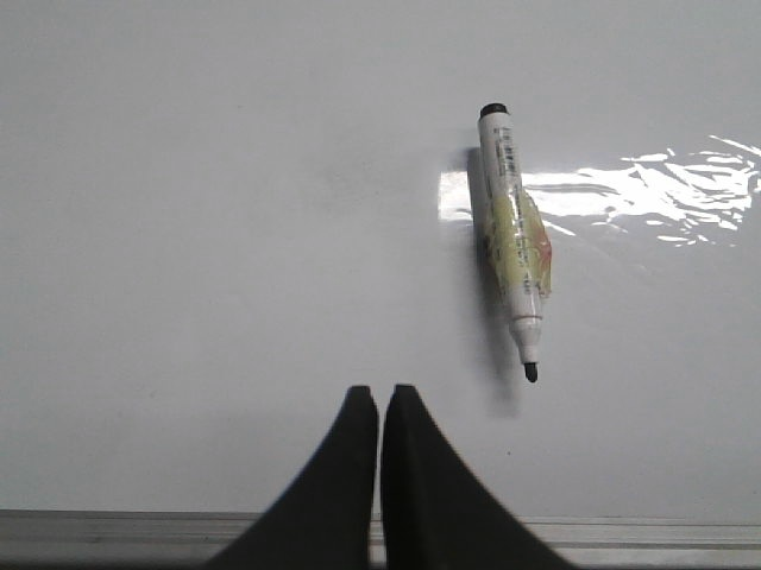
Figure out whether the marker at pixel (515, 235) lies left or right of the hand. Tell me briefly. I'd say right.
Figure out whether the whiteboard at pixel (213, 214) lies left or right of the hand. Tell me briefly. I'd say left.
What depth does the camera see the whiteboard at pixel (213, 214) at? Round it. Tell me briefly. I'd estimate 11 inches.
How far ahead of your fingertips is the marker at pixel (515, 235), counting only the way the gripper faces? Round it. Tell me briefly. That'd be 6 inches.
